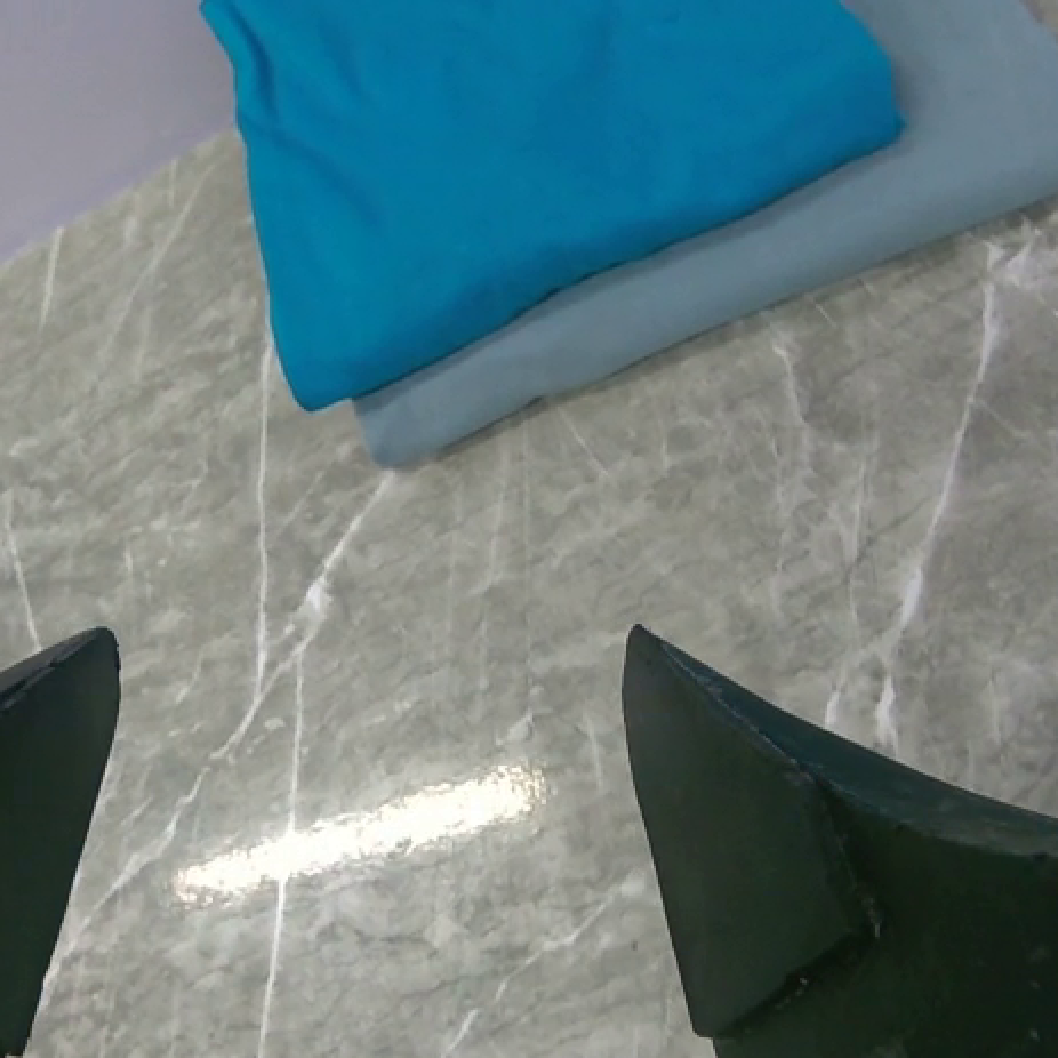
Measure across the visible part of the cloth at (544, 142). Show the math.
Actual size ~ 22.6 cm
Edge pixels: (255, 205), (889, 69)
Size in pixels = sqrt((889 - 255)**2 + (205 - 69)**2) = 648 px
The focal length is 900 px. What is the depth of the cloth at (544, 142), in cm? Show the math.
Distance = focal length * actual size / size in pixels = 900 * 22.6 / 648 = 31.4 cm
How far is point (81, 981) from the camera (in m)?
0.38
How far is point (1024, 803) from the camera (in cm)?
26.7
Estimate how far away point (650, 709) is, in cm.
13.2
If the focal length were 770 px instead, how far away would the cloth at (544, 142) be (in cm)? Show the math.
Distance = focal length * actual size / size in pixels = 770 * 22.6 / 648 = 26.9 cm
